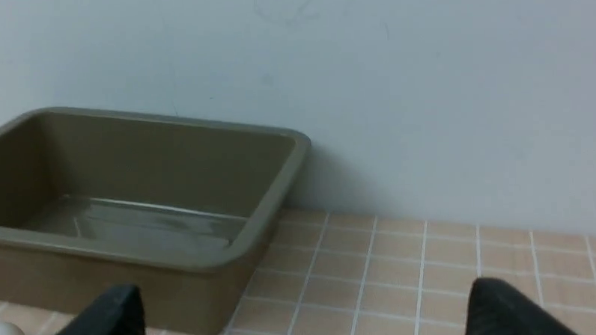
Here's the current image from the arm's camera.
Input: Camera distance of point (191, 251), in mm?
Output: Close to 622 millimetres.
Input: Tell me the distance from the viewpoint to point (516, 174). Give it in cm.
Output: It's roughly 63.3 centimetres from the lens.
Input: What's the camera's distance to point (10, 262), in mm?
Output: Looks like 523 millimetres.
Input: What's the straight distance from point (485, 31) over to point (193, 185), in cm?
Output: About 31.2 centimetres.
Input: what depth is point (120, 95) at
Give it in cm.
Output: Maybe 68.5 centimetres.
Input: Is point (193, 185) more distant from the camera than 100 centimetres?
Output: No
